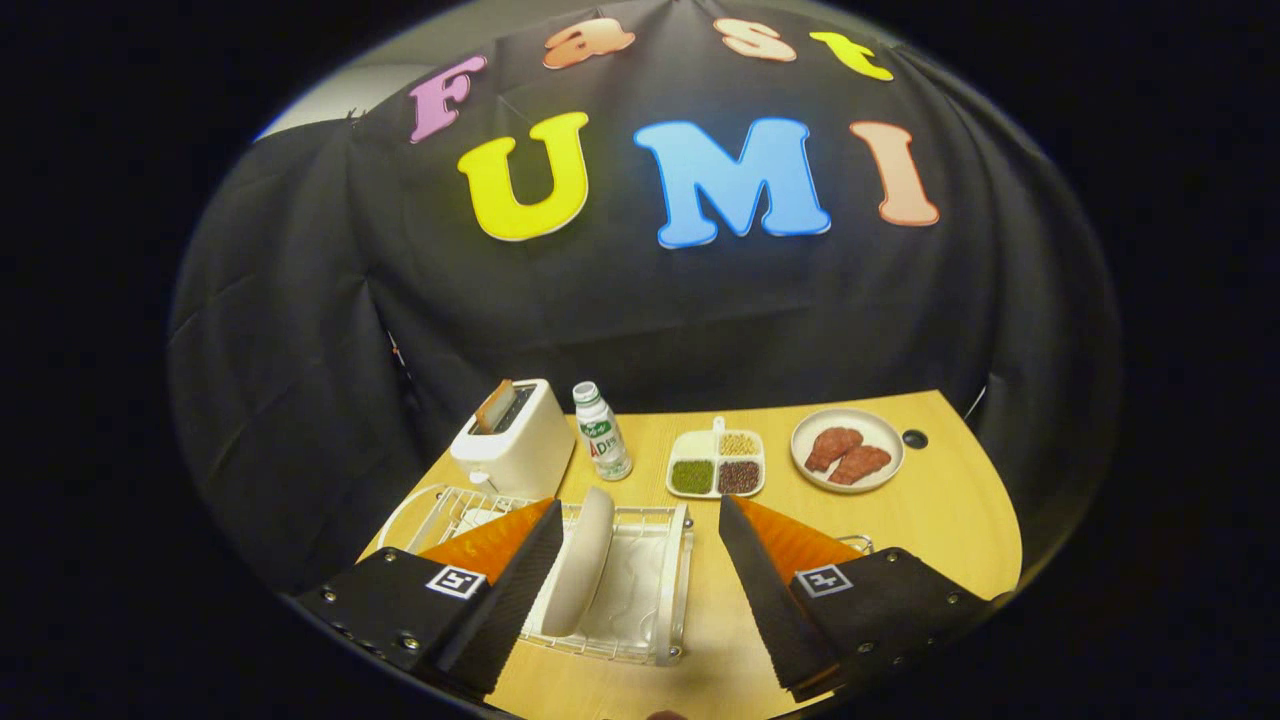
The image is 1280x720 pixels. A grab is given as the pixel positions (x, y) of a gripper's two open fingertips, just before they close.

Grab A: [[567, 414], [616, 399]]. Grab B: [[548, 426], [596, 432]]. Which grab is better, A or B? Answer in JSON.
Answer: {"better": "A", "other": "misses"}

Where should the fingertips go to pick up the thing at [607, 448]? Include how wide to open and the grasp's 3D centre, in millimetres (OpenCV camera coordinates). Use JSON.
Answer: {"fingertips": [[572, 414], [612, 402]], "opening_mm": 62, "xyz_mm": [-83, 59, 464]}

